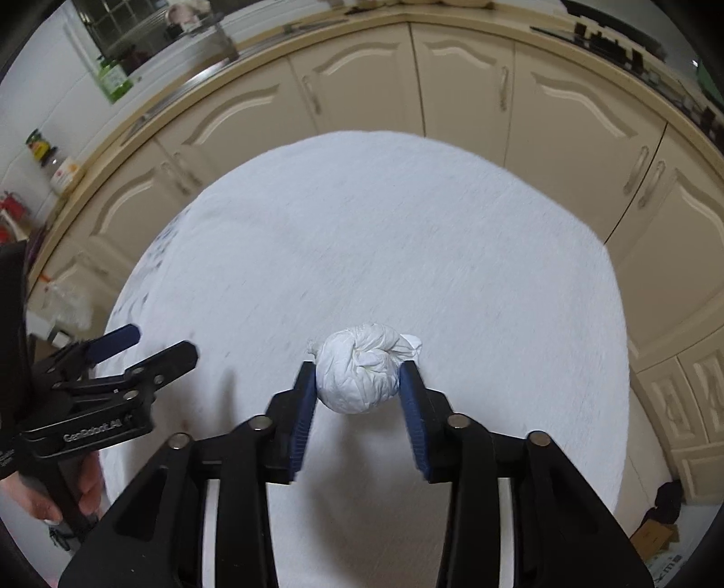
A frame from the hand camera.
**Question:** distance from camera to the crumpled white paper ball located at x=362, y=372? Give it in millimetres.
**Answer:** About 118 mm from the camera.

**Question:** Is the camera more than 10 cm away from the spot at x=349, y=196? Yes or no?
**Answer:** yes

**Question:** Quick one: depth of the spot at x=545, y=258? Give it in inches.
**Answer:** Close to 6.7 in.

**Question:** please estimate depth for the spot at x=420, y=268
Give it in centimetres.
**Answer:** The spot at x=420, y=268 sits about 19.2 cm away.

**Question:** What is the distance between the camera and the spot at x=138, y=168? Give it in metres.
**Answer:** It's about 0.535 m away.

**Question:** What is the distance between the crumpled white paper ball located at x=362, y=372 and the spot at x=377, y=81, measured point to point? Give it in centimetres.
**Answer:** The distance is about 94.9 cm.

